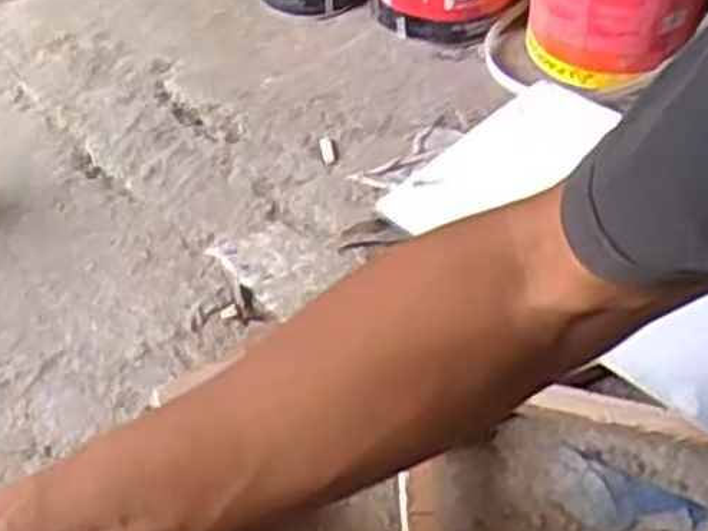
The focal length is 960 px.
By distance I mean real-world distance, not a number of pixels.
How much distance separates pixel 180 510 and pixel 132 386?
0.30 meters

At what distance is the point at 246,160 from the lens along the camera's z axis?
2.762 feet

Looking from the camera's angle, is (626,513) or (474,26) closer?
(626,513)

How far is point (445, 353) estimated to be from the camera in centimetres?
39.0

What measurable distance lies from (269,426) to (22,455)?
0.31 m

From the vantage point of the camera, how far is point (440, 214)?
776 mm

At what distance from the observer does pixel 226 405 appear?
387 millimetres

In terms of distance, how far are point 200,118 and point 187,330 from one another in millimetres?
255

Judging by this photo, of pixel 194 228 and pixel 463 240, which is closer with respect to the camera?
pixel 463 240

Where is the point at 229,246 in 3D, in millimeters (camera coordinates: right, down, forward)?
(-100, -15, 760)

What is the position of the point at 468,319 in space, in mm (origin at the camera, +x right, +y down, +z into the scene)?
(45, 22, 392)

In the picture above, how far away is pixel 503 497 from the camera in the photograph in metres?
0.62

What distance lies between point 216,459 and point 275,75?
1.959ft

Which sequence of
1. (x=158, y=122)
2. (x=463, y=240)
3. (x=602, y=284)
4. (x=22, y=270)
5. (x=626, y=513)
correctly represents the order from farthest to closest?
(x=158, y=122) → (x=22, y=270) → (x=626, y=513) → (x=463, y=240) → (x=602, y=284)

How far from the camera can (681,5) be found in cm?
85.2

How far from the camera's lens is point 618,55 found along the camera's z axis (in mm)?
881

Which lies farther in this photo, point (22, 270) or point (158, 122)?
point (158, 122)

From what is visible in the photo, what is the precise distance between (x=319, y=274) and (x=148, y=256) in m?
0.14

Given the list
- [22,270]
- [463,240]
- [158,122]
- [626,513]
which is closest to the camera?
[463,240]

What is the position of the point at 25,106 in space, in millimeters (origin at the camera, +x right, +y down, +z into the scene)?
(-307, -148, 877)

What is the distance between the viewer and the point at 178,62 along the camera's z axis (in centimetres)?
93.7

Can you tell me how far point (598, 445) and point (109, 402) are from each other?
13.00 inches

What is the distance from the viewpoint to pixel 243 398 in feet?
1.27
